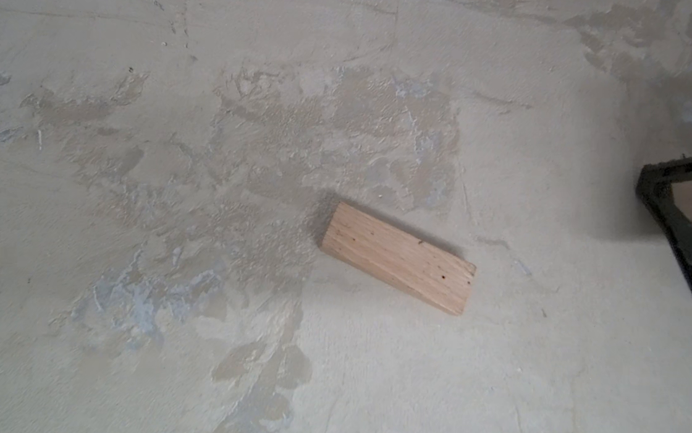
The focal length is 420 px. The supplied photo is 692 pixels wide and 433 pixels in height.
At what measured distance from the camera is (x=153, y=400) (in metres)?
0.20

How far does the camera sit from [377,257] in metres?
0.21

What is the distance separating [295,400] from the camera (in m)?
0.21

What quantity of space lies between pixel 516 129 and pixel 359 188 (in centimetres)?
9.8

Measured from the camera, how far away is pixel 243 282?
0.716 ft

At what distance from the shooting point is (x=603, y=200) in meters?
0.24

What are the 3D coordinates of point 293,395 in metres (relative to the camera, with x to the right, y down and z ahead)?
(-0.027, 0.082, 0.209)

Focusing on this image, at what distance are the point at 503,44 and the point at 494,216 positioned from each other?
0.10 m

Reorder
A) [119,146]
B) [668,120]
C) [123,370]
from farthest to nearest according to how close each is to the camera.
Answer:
[668,120]
[119,146]
[123,370]

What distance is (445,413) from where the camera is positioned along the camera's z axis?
0.21 metres

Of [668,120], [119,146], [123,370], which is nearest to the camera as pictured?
[123,370]

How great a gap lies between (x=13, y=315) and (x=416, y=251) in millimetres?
210

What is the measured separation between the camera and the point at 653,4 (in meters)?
0.28

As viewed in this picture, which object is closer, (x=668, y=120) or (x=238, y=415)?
(x=238, y=415)

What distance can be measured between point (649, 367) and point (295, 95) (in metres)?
0.23

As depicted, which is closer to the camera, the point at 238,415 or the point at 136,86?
the point at 238,415

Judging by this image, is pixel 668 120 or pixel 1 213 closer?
pixel 1 213

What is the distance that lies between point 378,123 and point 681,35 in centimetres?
19.9

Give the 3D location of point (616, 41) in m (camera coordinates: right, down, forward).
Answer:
(0.166, -0.102, 0.267)

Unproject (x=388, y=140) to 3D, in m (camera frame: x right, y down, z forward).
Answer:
(0.023, -0.042, 0.241)

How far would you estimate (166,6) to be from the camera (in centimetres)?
24.8

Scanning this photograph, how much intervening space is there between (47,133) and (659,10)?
382mm

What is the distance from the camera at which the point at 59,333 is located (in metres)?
0.20
